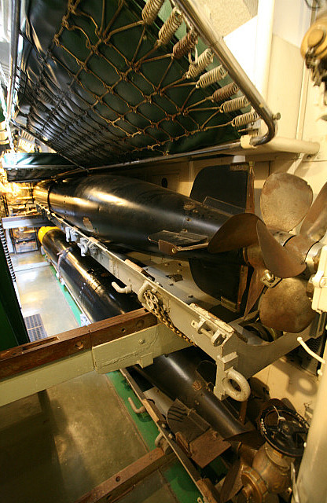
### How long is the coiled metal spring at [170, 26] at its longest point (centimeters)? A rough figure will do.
Approximately 10 cm

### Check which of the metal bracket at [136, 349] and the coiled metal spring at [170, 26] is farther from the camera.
The metal bracket

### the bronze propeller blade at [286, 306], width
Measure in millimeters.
Approximately 151 mm

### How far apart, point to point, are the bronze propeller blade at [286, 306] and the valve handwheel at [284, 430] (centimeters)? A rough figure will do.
Approximately 41 cm

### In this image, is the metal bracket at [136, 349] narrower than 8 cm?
No

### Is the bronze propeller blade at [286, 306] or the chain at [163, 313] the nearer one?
The bronze propeller blade

